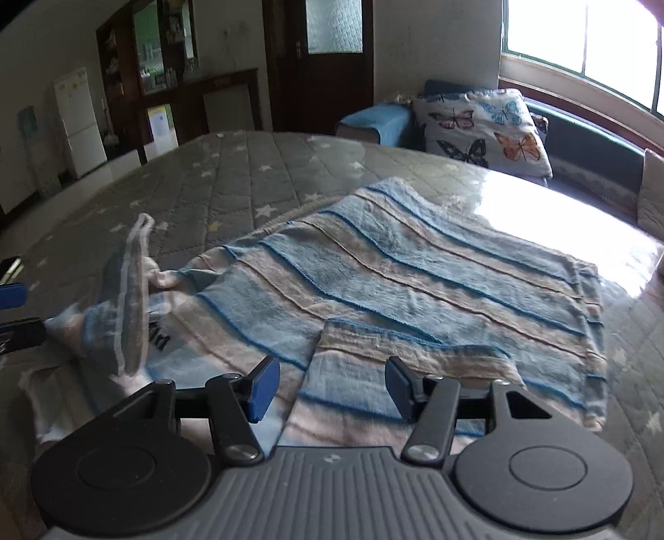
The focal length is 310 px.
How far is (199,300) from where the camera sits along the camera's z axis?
0.230 meters

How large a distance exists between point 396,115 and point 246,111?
1.587 meters

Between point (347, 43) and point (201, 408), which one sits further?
point (347, 43)

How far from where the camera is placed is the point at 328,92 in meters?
1.980

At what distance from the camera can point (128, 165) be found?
2.867 metres

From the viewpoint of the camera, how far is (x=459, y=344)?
20.4 centimetres

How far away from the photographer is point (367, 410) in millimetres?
172

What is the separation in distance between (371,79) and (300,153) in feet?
5.343

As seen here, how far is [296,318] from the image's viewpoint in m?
0.228

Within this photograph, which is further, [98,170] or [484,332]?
[98,170]

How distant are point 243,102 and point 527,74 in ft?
7.429

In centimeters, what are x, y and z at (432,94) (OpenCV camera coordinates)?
(57.7, -110.5, 144.4)

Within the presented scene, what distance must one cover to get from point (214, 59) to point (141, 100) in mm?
735

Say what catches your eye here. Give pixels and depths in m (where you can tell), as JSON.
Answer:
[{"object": "white fridge", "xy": [79, 121]}, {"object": "butterfly pillow", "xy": [485, 133], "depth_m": 1.133}, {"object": "grey star-quilted table cover", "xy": [233, 175], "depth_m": 0.437}]

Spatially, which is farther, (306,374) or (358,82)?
(358,82)

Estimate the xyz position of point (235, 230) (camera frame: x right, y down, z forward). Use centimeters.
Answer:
(-10.6, -6.1, 32.0)

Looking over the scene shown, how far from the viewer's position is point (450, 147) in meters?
1.192

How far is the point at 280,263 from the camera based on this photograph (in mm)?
259
